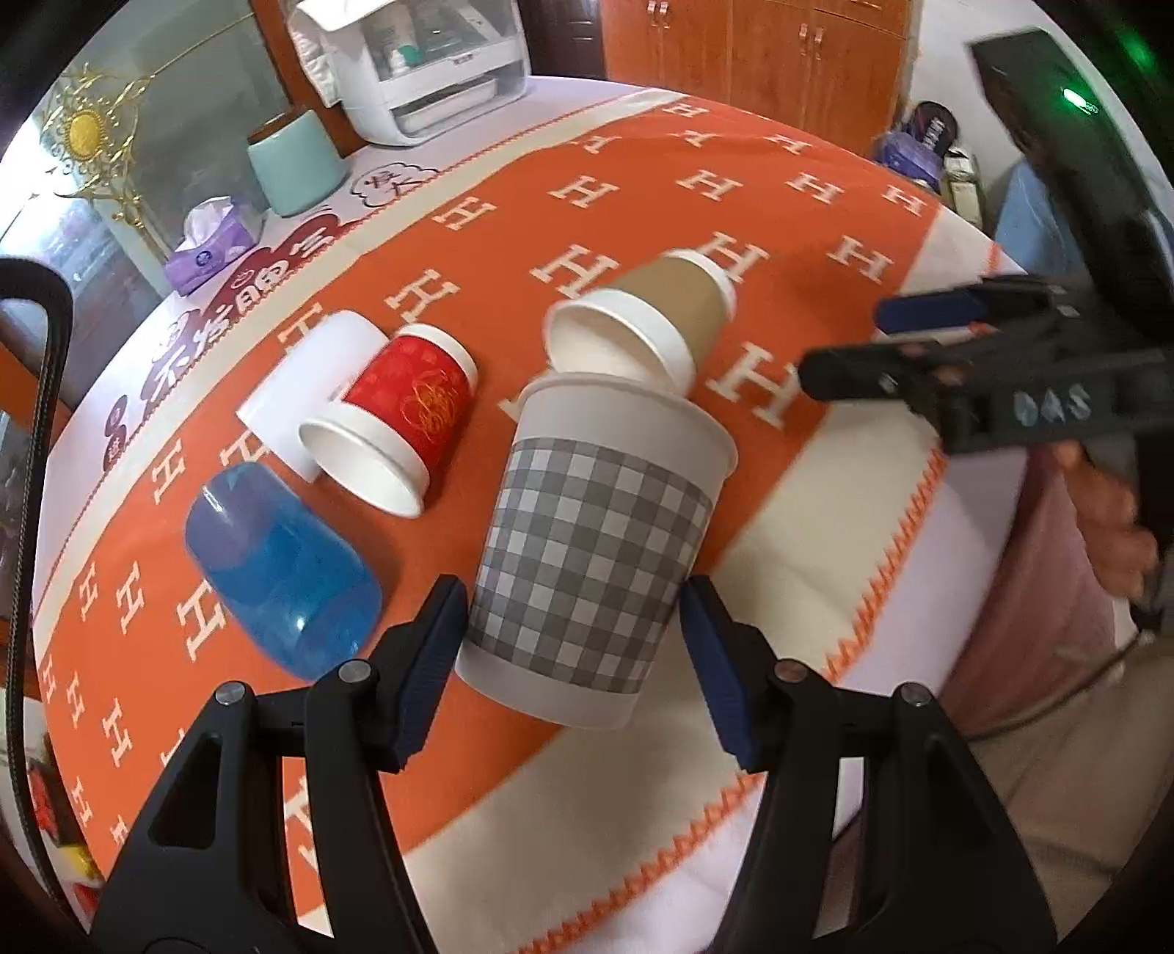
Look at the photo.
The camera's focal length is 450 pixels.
Tell me how wide the checked cup is. -> ~0.054 meters
